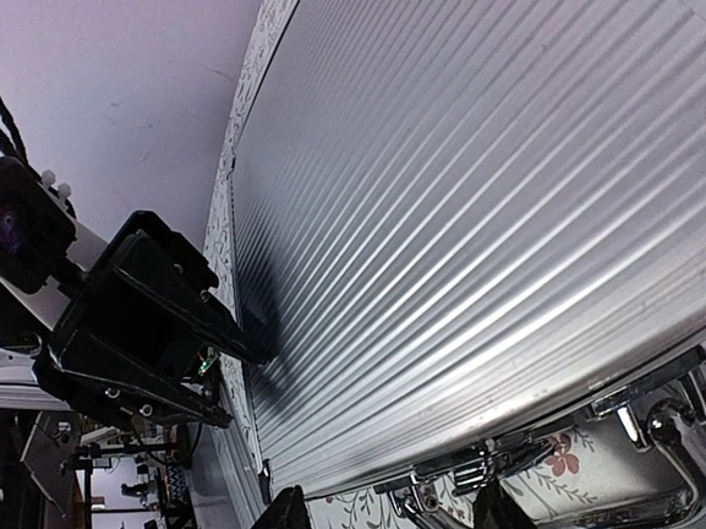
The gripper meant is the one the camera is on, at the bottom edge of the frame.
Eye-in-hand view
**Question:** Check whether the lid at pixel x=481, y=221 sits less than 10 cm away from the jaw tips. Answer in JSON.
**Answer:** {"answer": true}

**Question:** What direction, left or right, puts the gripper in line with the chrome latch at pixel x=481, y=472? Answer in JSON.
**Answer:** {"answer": "right"}

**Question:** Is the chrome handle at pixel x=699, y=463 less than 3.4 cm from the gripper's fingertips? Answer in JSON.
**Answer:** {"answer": false}

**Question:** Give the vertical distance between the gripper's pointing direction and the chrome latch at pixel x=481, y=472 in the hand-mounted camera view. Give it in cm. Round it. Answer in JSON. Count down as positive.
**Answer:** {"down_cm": -1}

